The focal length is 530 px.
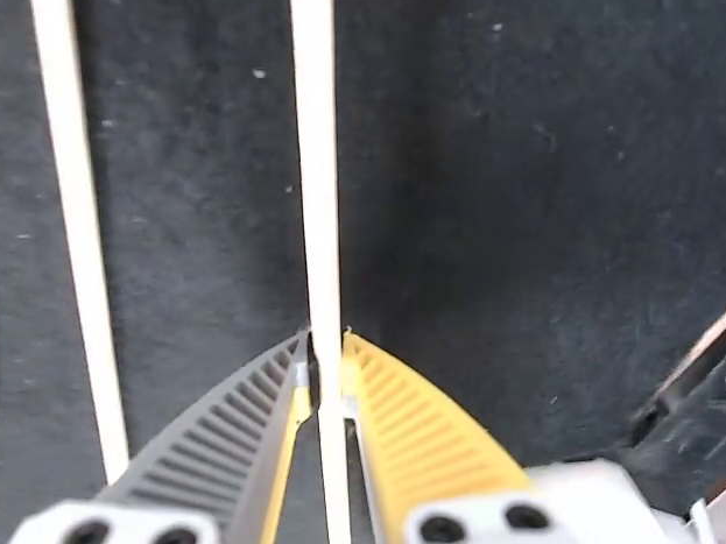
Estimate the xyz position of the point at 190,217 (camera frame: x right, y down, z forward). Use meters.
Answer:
(-0.041, -0.013, 0.126)

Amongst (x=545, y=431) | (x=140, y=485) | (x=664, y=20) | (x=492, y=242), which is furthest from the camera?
(x=545, y=431)

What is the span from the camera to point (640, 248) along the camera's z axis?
0.13 m

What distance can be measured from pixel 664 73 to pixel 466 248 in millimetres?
55

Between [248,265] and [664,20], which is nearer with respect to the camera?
[664,20]

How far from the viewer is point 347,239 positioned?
0.13m

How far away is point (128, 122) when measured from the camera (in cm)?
11.5

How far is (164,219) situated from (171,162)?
0.01 metres

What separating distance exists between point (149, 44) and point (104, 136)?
0.076ft

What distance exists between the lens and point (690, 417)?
0.529ft

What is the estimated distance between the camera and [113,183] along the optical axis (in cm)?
12.1

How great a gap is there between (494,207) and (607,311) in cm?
4.5

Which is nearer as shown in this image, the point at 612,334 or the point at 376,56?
the point at 376,56

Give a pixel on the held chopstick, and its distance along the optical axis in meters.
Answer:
(318, 169), 0.105 meters

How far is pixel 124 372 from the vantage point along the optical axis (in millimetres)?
148

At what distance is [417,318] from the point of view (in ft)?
0.47

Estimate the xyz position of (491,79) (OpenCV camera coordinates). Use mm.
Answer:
(27, -40, 112)

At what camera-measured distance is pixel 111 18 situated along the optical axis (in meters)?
0.10
